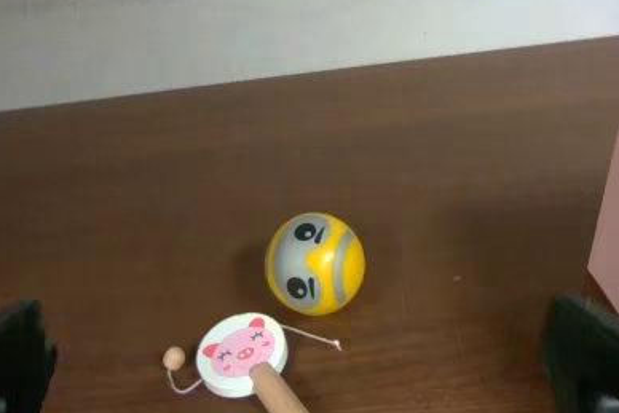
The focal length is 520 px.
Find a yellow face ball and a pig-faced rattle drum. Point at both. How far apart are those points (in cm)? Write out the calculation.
Yellow face ball: at (316, 251), depth: about 28.2 cm
Pig-faced rattle drum: at (244, 353), depth: about 28.1 cm
Gap across the image: about 6.8 cm
Depth gap = 28.2 - 28.1 = 0.1 cm
Total distance = sqrt(gap across the image^2 + depth gap^2) = sqrt(6.8^2 + 0.1^2) = 6.8 cm
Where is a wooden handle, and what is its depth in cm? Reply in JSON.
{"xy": [265, 381], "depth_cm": 26.3}
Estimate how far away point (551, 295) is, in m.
0.30
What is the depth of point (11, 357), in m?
0.08
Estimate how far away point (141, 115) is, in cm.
59.4
